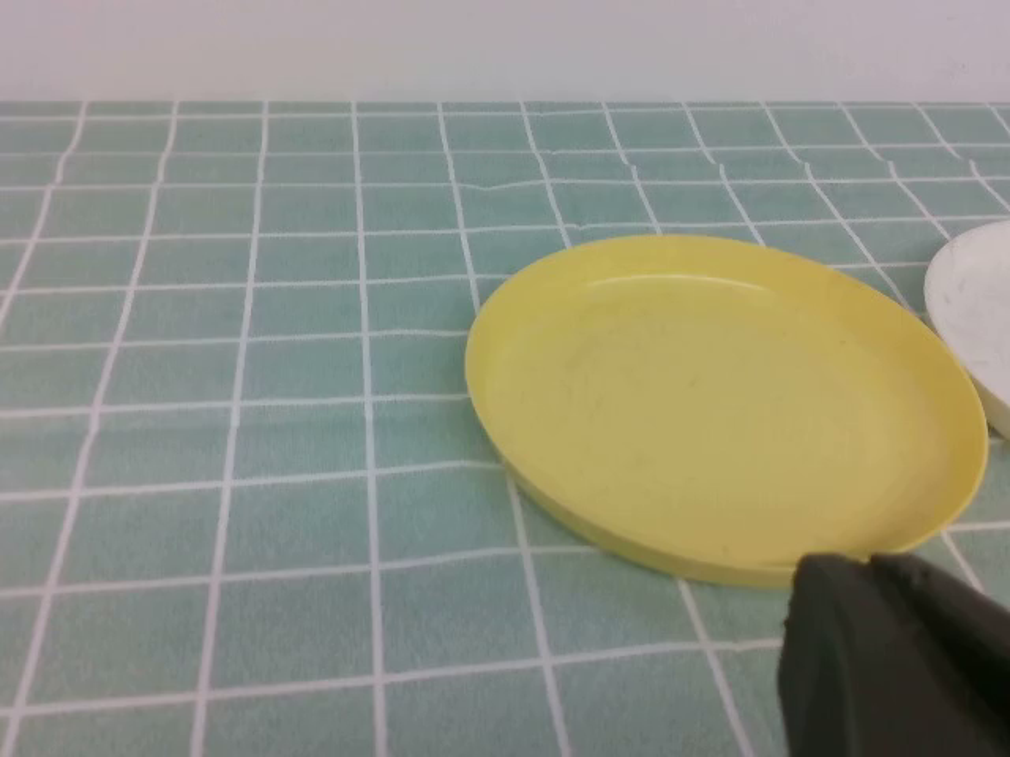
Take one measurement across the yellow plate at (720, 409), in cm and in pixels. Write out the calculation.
Physical span ≈ 19.9 cm
Opposite edges: (468, 347), (981, 475)
Span in the image = √((981 - 468)² + (475 - 347)²) = 529 px
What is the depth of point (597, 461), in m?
0.37
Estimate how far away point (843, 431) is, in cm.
39.2
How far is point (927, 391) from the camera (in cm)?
40.5
